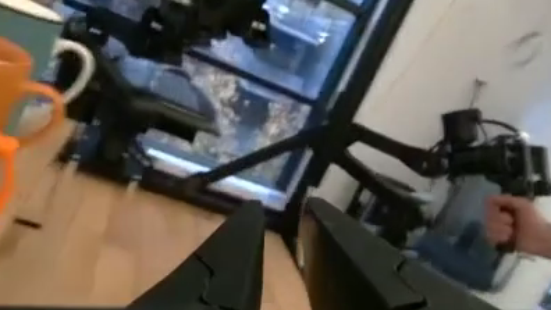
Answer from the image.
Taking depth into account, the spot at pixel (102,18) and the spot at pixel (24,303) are 55 cm apart.
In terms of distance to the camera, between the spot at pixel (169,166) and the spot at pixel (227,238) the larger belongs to the spot at pixel (169,166).
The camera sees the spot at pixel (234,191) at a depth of 94 cm.
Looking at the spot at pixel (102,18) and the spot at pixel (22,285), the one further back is the spot at pixel (102,18).
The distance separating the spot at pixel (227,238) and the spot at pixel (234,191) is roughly 87 cm.
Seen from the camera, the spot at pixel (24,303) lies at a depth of 42 cm.
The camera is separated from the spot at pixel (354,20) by 341 cm.
